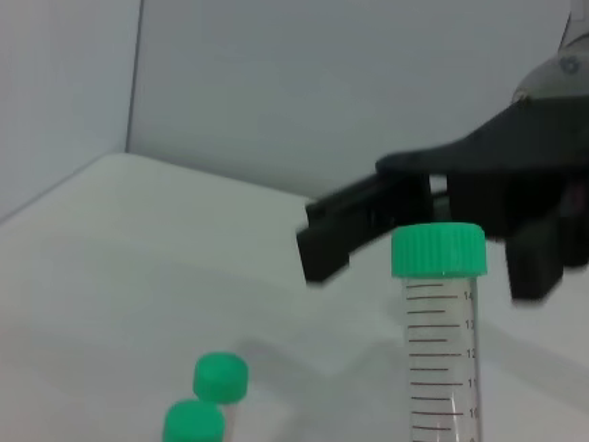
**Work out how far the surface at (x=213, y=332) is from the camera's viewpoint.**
In camera coordinates, the surface at (x=213, y=332) has a depth of 21.8 in.

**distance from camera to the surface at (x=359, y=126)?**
Measured from the camera, the surface at (x=359, y=126) is 31.9 in away.

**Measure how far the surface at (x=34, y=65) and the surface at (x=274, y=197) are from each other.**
The surface at (x=34, y=65) and the surface at (x=274, y=197) sit about 10.6 in from each other.

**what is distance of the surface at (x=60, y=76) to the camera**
From the lens, the surface at (x=60, y=76) is about 26.7 in away.

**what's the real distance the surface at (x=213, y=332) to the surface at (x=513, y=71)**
Between the surface at (x=213, y=332) and the surface at (x=513, y=71), the distance is 15.5 in.

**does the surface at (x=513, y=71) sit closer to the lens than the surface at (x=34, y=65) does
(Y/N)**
N

